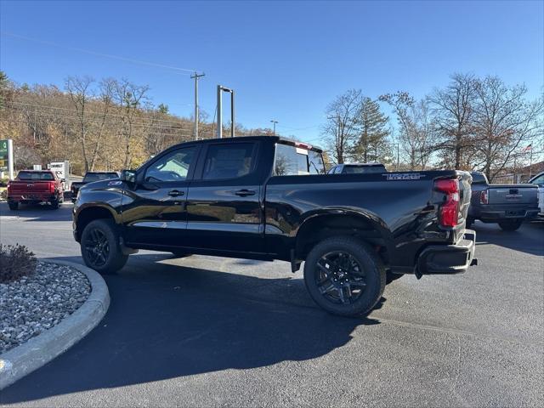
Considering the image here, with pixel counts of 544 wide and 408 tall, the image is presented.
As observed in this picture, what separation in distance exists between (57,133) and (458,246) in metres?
63.1

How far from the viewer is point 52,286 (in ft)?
15.6

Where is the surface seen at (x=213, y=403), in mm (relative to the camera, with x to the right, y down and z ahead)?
(-400, 1371, 2650)

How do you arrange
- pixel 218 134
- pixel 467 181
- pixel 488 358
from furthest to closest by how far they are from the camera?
pixel 218 134
pixel 467 181
pixel 488 358

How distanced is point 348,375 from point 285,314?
1435 millimetres

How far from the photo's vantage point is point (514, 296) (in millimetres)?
5176

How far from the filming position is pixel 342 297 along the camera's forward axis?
4.27 m

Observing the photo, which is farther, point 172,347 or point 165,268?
point 165,268

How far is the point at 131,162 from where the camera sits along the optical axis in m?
55.8

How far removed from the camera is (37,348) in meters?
3.12

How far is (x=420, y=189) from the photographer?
3.80m

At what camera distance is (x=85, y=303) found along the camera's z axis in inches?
166

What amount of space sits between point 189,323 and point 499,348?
9.85 feet

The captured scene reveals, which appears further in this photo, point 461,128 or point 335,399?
point 461,128

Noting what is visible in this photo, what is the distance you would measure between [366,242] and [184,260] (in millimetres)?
3996

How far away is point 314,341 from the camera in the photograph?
3.66 metres

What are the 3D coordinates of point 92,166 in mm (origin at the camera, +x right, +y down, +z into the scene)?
(-23517, -4948, 50406)

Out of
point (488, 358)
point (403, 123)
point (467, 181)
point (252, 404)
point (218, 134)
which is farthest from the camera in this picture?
point (403, 123)

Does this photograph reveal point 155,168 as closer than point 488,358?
No

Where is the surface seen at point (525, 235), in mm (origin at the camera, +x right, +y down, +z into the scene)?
(7150, 874, 10859)

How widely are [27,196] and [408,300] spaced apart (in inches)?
679

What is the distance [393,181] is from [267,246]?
1676 mm

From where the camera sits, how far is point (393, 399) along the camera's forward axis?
2717mm
